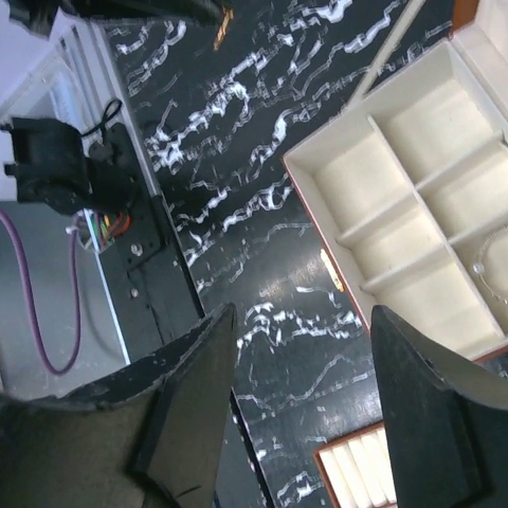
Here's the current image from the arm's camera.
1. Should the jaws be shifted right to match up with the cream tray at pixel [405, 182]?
Yes.
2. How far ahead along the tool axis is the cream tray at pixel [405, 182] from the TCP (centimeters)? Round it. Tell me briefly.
I'd say 22 cm.
